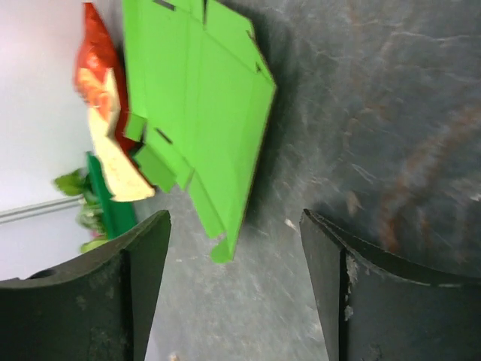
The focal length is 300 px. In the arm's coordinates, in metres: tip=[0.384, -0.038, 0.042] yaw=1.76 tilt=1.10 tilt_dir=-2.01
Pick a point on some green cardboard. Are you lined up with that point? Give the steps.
Green cardboard: at (203, 86)
Going straight down, the gripper lands at: (286, 202)
Gap right in the image ≈ -0.096 m
Gap up in the image ≈ 0.062 m
Image right, in the arm's axes = (cos(yaw), sin(yaw)) = (cos(1.76), sin(1.76)) = (-0.188, 0.982)
Image up, in the arm's axes = (-sin(yaw), cos(yaw)) = (-0.982, -0.188)
Move = gap right × image right + gap up × image up = -0.096 × (-0.188, 0.982) + 0.062 × (-0.982, -0.188) = (-0.043, -0.106) m
New position = tip + move = (0.384, -0.038) + (-0.043, -0.106) = (0.341, -0.144) m
Length of the move = √((-0.043)² + (-0.106)²) = 0.114 m
Lined up (within 0.02 m)? 0.114 ≥ 0.02, so no
